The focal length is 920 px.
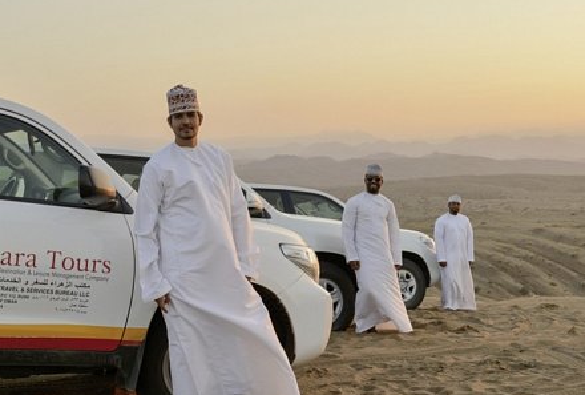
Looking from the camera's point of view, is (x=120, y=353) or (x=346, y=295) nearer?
(x=120, y=353)

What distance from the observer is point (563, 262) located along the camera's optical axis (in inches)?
753

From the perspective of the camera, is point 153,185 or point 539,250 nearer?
point 153,185

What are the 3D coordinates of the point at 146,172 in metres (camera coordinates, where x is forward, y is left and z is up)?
(4.94, 0.78, 0.14)

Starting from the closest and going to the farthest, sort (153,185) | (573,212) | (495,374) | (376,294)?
(153,185) → (495,374) → (376,294) → (573,212)

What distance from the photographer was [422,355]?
8.20 meters

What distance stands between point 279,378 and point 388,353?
134 inches

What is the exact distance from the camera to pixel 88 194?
481cm

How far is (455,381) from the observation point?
6950 millimetres

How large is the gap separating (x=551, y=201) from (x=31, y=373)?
33833 mm

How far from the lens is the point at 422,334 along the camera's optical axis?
31.6 feet

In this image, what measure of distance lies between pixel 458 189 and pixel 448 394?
40.0 metres

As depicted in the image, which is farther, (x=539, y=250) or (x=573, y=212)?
(x=573, y=212)

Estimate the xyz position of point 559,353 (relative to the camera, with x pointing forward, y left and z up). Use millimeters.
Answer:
(8187, -2363, -1378)

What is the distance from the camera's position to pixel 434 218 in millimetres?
26710

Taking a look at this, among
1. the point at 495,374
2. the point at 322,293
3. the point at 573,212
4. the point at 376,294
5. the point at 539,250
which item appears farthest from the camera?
the point at 573,212

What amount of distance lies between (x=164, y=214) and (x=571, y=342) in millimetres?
5170

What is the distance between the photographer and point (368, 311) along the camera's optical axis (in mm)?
9740

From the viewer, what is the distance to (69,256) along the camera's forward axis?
499cm

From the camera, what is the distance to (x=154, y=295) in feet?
15.9

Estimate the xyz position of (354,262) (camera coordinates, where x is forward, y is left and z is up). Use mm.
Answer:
(9605, -643, -677)

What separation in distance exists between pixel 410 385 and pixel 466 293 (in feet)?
19.0

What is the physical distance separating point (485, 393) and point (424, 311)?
17.9 ft
